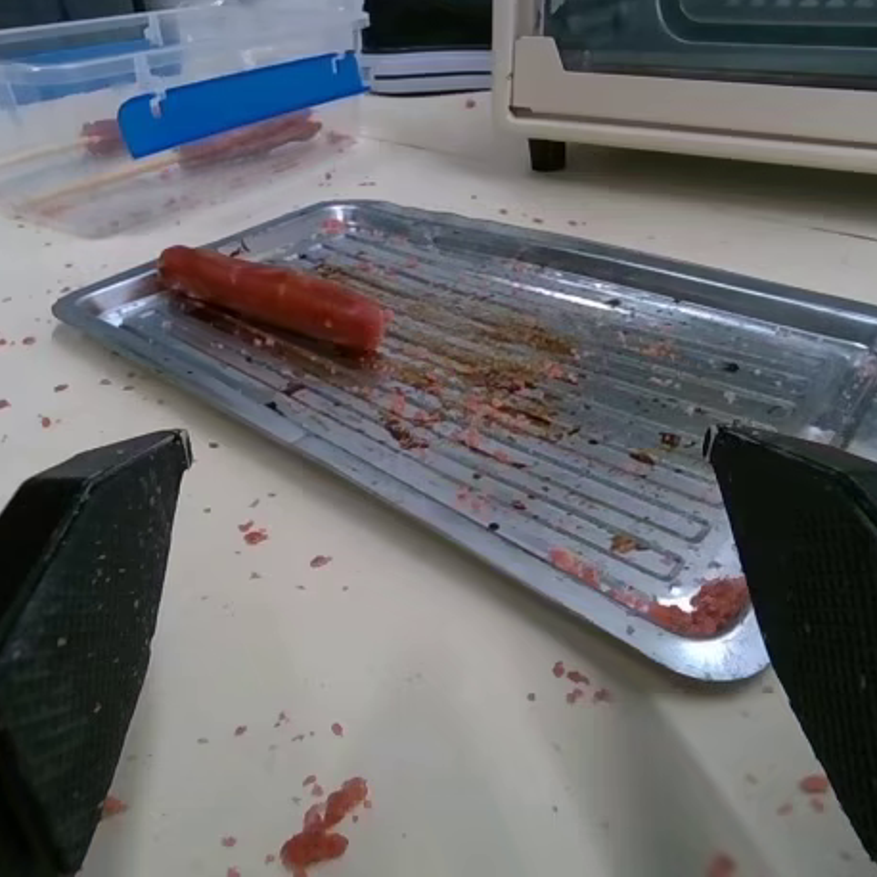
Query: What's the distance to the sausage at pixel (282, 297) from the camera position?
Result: In camera coordinates, the sausage at pixel (282, 297) has a depth of 0.226 m.
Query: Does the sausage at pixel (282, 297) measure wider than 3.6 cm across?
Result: No
